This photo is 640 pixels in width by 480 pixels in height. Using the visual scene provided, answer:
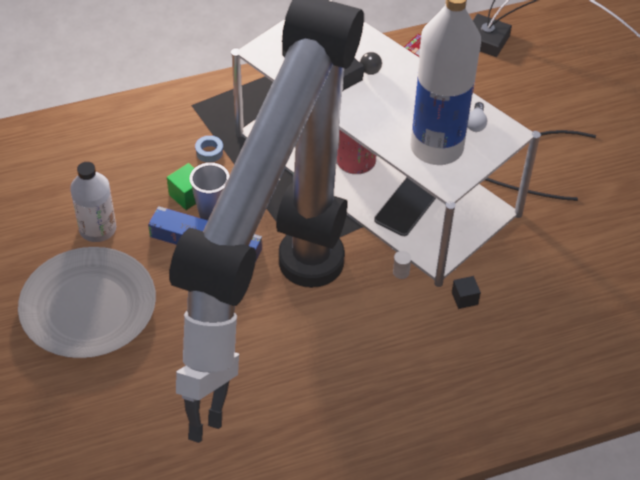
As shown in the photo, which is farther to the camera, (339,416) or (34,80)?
(34,80)

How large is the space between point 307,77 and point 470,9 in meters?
1.854

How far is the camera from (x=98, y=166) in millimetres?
2252

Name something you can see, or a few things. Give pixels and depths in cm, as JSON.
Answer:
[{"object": "bottle", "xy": [445, 85], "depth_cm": 185.1}, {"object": "block", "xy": [181, 187], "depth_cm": 215.8}]

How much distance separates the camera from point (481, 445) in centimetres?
190.7

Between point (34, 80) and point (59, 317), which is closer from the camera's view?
point (59, 317)

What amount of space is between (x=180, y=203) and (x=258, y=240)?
0.177 m

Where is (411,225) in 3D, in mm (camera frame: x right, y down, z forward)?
(159, -25, 2155)

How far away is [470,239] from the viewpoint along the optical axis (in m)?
2.149

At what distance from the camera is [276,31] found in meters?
2.181

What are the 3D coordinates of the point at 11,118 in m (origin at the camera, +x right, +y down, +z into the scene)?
(-0.577, -0.227, 2.323)

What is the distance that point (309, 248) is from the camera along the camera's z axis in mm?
2039

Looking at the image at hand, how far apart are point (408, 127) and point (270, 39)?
1.022ft

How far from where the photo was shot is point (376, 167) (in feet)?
7.381

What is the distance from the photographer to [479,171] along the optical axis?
1.982 m

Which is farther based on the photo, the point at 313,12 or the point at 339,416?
the point at 339,416

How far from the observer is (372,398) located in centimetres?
195.6

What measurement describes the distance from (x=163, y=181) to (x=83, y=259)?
225 millimetres
